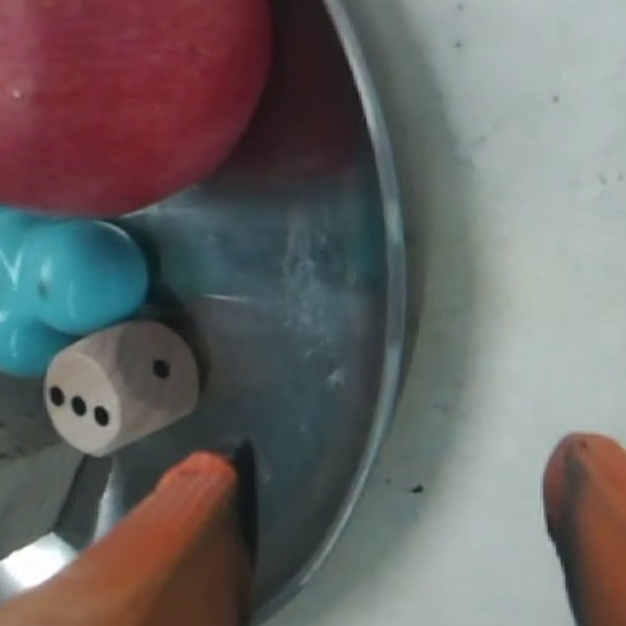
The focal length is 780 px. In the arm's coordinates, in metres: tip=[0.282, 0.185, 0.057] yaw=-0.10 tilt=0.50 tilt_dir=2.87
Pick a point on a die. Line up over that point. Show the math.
Die: pixel (123, 383)
Where the gripper would land: (556, 359)
Offset right in the image ≈ -0.096 m
Offset up in the image ≈ -0.014 m
Image right, in the arm's axes = (cos(yaw), sin(yaw)) = (cos(-0.10), sin(-0.10)) = (0.995, -0.100)
Image up, in the arm's axes = (-sin(yaw), cos(yaw)) = (0.100, 0.995)
Move = offset right * image right + offset up * image up = -0.096 * (0.995, -0.100) + (-0.014) * (0.100, 0.995) = (-0.097, -0.004) m
Target = tip + move = (0.282, 0.185) + (-0.097, -0.004) = (0.185, 0.181) m
Length of the move = sqrt((-0.097)^2 + (-0.004)^2) = 0.097 m
Lined up before the move (within 0.02 m)? 0.097 >= 0.02, so no
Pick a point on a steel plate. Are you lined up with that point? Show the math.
Steel plate: pixel (282, 252)
Where the gripper would land: (556, 359)
Offset right in the image ≈ -0.069 m
Offset up in the image ≈ 0.018 m
Image right, in the arm's axes = (cos(yaw), sin(yaw)) = (cos(-0.10), sin(-0.10)) = (0.995, -0.100)
Image up, in the arm's axes = (-sin(yaw), cos(yaw)) = (0.100, 0.995)
Move = offset right * image right + offset up * image up = -0.069 * (0.995, -0.100) + 0.018 * (0.100, 0.995) = (-0.067, 0.025) m
Target = tip + move = (0.282, 0.185) + (-0.067, 0.025) = (0.215, 0.210) m
Length of the move = sqrt((-0.067)^2 + 0.025^2) = 0.072 m
Lined up (within 0.02 m)? 0.072 >= 0.02, so no
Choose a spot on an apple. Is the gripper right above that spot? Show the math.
Apple: pixel (88, 72)
Where the gripper would land: (556, 359)
Offset right in the image ≈ -0.069 m
Offset up in the image ≈ 0.060 m
Image right, in the arm's axes = (cos(yaw), sin(yaw)) = (cos(-0.10), sin(-0.10)) = (0.995, -0.100)
Image up, in the arm's axes = (-sin(yaw), cos(yaw)) = (0.100, 0.995)
Move = offset right * image right + offset up * image up = -0.069 * (0.995, -0.100) + 0.060 * (0.100, 0.995) = (-0.063, 0.067) m
Target = tip + move = (0.282, 0.185) + (-0.063, 0.067) = (0.219, 0.252) m
Length of the move = sqrt((-0.063)^2 + 0.067^2) = 0.092 m
Lined up (within 0.02 m)? 0.092 >= 0.02, so no
